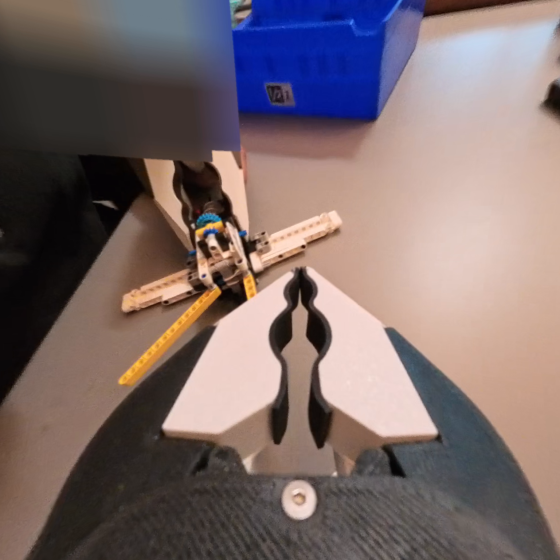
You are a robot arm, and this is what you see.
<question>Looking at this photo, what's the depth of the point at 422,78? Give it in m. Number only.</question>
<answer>0.398</answer>
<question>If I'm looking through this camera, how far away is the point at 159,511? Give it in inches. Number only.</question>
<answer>1.9</answer>
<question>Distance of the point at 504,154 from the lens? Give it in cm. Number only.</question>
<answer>29.3</answer>
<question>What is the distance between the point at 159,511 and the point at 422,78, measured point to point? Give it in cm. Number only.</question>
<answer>51.3</answer>
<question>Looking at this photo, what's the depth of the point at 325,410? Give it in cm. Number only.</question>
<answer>6.8</answer>
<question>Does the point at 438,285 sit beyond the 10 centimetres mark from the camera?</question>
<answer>yes</answer>
